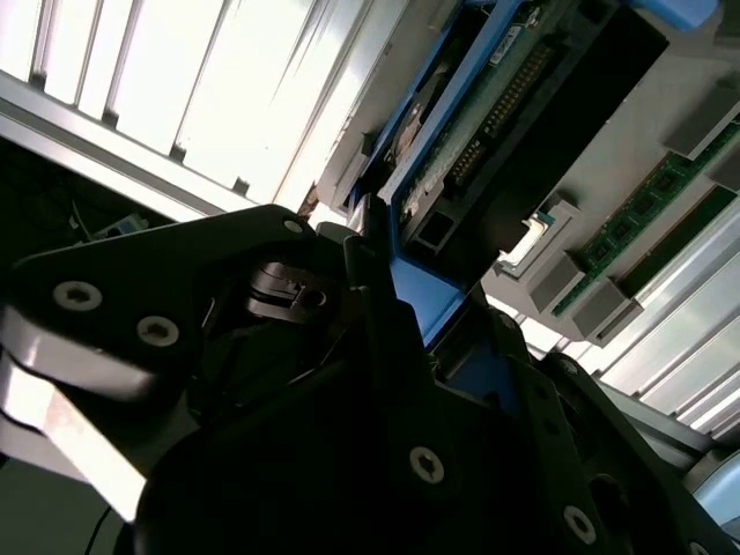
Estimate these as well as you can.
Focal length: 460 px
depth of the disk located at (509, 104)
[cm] 11.3 centimeters.
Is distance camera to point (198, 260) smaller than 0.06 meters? No.
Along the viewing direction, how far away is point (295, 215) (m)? 0.116 meters.
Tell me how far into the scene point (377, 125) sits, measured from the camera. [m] 0.245 meters.
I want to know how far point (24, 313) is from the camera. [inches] 2.4 inches.
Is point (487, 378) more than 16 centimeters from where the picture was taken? No.
